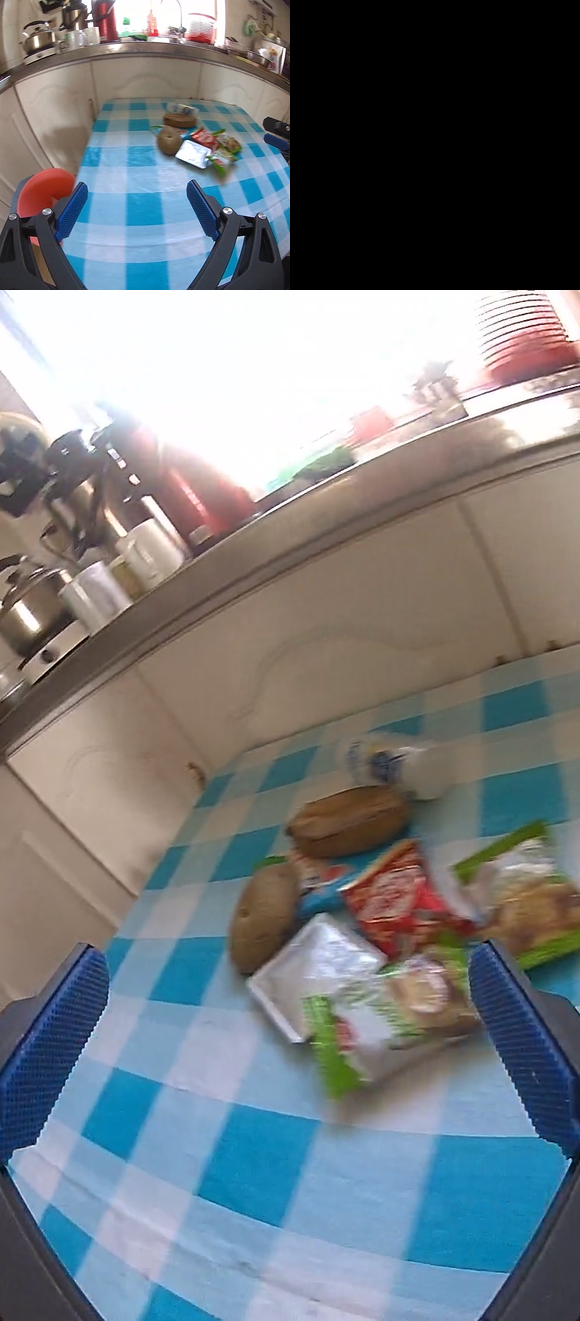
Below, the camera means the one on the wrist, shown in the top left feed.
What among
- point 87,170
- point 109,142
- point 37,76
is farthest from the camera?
point 37,76

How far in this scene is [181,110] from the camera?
37.4cm

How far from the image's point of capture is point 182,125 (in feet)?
1.08

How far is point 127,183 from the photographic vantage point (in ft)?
0.75

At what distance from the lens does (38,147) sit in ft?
2.04

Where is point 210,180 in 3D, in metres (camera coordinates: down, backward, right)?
(0.067, -0.233, 0.126)

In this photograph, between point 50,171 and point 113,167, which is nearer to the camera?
point 113,167

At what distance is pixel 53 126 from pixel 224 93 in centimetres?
80.7

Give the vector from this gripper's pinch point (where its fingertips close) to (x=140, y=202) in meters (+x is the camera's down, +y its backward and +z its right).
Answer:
(0.054, -0.072, 0.002)

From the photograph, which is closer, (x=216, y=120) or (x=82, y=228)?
(x=82, y=228)

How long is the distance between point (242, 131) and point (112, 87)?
486mm

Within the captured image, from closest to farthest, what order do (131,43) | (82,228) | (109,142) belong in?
(82,228) < (109,142) < (131,43)

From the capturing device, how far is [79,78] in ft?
1.39

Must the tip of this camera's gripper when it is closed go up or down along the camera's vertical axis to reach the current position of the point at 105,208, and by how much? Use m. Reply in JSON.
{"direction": "down", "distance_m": 0.063}

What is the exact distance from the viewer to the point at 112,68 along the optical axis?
419 mm

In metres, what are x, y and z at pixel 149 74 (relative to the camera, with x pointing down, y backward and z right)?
(-0.253, -0.446, 0.018)

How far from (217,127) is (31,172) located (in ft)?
2.87

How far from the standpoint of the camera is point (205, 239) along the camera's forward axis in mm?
152

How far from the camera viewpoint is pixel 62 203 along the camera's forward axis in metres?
0.07

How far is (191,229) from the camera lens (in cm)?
16.7

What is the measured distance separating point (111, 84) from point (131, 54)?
13.6 cm

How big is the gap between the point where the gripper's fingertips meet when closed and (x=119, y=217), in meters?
0.09

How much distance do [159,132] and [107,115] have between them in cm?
18.5

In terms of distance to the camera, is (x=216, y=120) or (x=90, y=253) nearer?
(x=90, y=253)

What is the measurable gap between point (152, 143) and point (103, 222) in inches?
7.73

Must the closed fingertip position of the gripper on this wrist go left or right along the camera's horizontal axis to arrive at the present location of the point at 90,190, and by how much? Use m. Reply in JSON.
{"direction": "left", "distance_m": 0.084}

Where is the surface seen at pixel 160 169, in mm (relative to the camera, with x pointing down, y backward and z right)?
(46, -253, 28)
